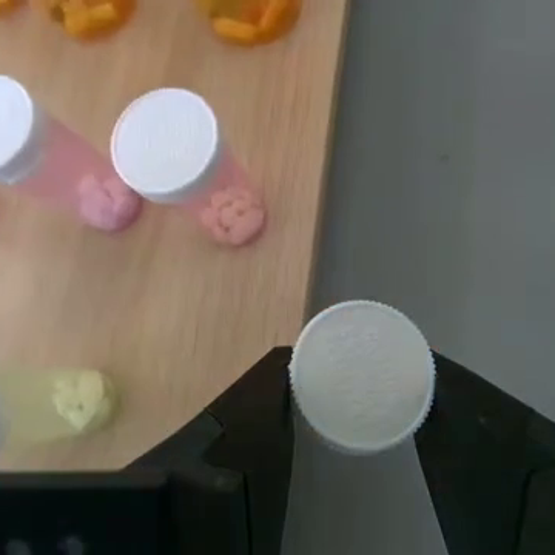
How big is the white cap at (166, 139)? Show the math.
Actual size ≈ 2.7 cm
Edges: (166, 88), (166, 202)
Size in pixels = 202 − 88 = 114 px
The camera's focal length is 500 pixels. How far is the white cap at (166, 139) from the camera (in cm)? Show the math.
Depth = focal length × actual size ÷ size in pixels = 500 × 2.7 ÷ 114 = 11.8 cm
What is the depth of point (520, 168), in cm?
20.7
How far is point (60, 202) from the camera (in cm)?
15.3
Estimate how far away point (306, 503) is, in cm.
19.5
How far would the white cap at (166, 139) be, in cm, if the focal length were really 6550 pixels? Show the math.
Depth = focal length × actual size ÷ size in pixels = 6550 × 2.7 ÷ 114 = 155.1 cm
